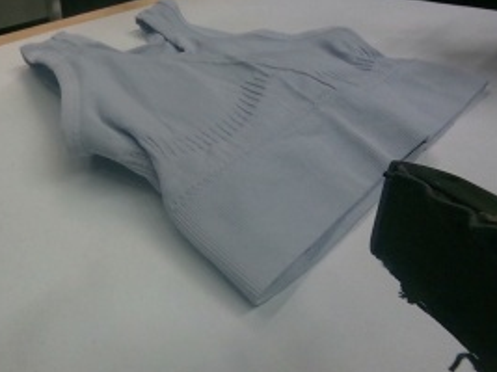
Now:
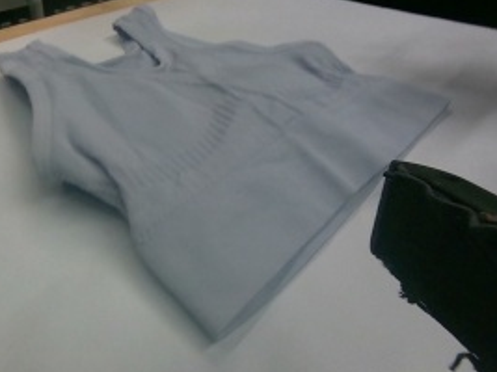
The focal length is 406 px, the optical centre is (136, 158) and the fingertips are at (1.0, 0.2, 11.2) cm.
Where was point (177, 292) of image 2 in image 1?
[214, 257]
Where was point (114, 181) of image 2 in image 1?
[145, 150]
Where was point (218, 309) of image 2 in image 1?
[257, 273]
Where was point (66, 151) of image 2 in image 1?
[95, 124]
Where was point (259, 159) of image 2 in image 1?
[292, 131]
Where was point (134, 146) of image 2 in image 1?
[164, 119]
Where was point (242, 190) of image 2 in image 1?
[276, 160]
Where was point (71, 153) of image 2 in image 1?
[101, 125]
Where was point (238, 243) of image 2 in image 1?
[275, 210]
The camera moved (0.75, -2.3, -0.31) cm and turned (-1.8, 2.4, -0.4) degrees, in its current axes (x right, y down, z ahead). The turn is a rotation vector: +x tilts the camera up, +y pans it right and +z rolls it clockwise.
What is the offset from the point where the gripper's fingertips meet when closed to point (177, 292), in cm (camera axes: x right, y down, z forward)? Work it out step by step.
Same point in image 1: (214, 257)
Lens distortion: small
Corrected for the turn = (214, 257) rotated by (1.8, -2.4, 0.4) degrees = (195, 243)
Shift in y = 243 - 292 = -49 px
Pixels from centre = 243 - 158 = 85 px
Depth = (focal length * move down - pixels from centre * move ahead) / shift = (406 * (-2.3) - 85 * (-0.31)) / (-49) = (-933.8 - (-26.35)) / (-49) = -907.45 / (-49) = 18.5 cm
Right of the camera = (x - centre x) * depth / focal length = (177 - 136) * 18.5 / 406 = 1.9 cm
Down from the camera = (y - centre y) * depth / focal length = (292 - 158) * 18.5 / 406 = 6.1 cm
Offset = (right, down, depth) - fingertips = (1.9, 6.1, 18.5) - (1.0, 0.2, 11.2) = (0.9, 5.9, 7.3) cm
Between the fingers? no
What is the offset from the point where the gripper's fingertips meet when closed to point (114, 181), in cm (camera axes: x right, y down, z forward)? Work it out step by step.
Same point in image 1: (145, 150)
Lens distortion: small
Corrected for the turn = (145, 150) rotated by (1.8, -2.4, 0.4) degrees = (128, 137)
Shift in y = 137 - 181 = -44 px
Pixels from centre = 137 - 158 = -21 px
Depth = (focal length * move down - pixels from centre * move ahead) / shift = (406 * (-2.3) - (-21) * (-0.31)) / (-44) = (-933.8 - 6.51) / (-44) = -940.31 / (-44) = 21.4 cm
Right of the camera = (x - centre x) * depth / focal length = (114 - 136) * 21.4 / 406 = -1.2 cm
Down from the camera = (y - centre y) * depth / focal length = (181 - 158) * 21.4 / 406 = 1.2 cm
Offset = (right, down, depth) - fingertips = (-1.2, 1.2, 21.4) - (1.0, 0.2, 11.2) = (-2.2, 1.0, 10.2) cm
Between the fingers? no
